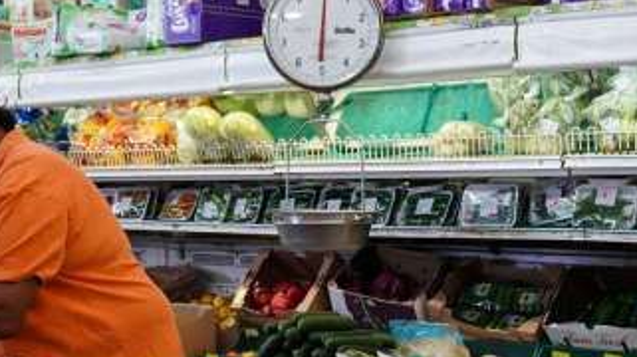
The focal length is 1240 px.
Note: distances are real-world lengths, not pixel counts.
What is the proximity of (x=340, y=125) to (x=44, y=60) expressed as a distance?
1.43m

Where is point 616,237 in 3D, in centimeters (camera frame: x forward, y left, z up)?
(434, -103, -20)

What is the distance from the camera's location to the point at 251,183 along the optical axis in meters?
5.78

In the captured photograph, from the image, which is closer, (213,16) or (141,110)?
(213,16)

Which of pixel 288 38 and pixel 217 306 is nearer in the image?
pixel 288 38

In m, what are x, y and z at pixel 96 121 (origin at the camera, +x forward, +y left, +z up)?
(6.43, 1.16, 0.29)

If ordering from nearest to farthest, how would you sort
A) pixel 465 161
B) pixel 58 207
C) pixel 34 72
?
pixel 58 207 → pixel 465 161 → pixel 34 72

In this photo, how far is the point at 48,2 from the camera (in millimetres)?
6251

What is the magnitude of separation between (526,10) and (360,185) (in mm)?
1334

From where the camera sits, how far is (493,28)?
4360mm

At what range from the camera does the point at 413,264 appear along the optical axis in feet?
18.1

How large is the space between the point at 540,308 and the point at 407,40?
3.99ft

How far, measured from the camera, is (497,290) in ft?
16.9

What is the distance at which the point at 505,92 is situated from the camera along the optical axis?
17.0 feet

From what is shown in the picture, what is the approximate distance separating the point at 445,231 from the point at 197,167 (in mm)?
1288

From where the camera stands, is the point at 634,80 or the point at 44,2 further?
the point at 44,2

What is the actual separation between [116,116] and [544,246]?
2409mm

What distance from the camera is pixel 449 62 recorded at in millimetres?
4480

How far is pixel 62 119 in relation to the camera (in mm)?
6679

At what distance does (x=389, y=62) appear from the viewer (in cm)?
462

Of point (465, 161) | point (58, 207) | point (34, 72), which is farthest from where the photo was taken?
point (34, 72)

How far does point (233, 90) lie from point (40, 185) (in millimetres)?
1724

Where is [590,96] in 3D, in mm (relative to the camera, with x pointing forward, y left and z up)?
(4913, -1063, 321)
